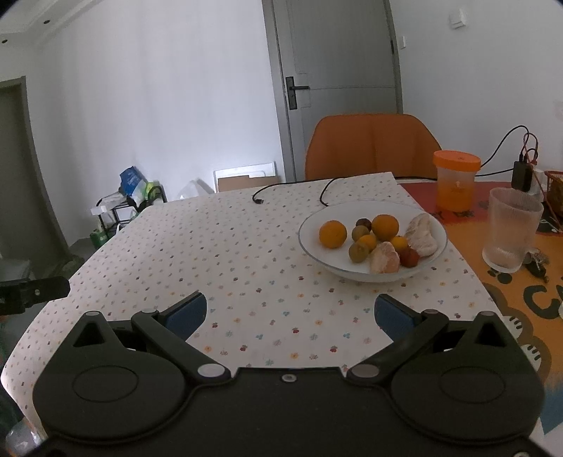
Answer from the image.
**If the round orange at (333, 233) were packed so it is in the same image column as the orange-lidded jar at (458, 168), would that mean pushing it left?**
no

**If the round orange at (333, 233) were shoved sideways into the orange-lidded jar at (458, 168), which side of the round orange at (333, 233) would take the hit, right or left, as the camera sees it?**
right

